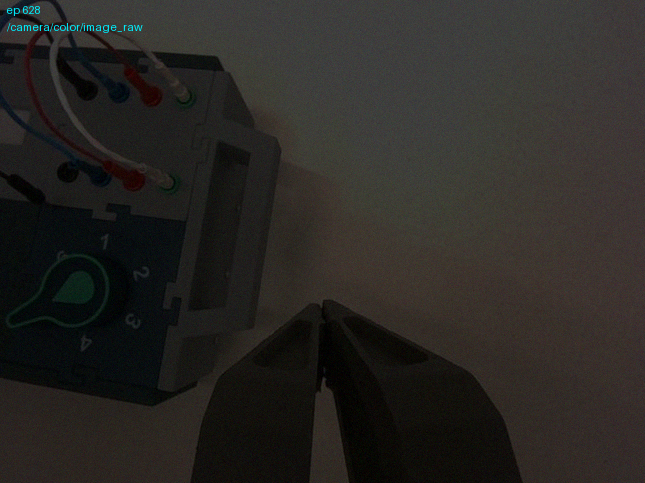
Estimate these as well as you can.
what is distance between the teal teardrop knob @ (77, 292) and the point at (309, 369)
0.194 m.
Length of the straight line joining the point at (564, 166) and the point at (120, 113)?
0.313 m.
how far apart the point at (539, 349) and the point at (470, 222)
0.100 m.
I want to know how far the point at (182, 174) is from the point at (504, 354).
0.249 m.
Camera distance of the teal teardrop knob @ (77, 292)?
0.230 m.
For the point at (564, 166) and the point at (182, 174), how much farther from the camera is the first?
0.065 m.
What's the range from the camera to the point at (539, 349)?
0.305 m.
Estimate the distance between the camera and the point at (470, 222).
0.322 m.
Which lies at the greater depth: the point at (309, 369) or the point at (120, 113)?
The point at (120, 113).
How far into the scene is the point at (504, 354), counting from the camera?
0.307 m.
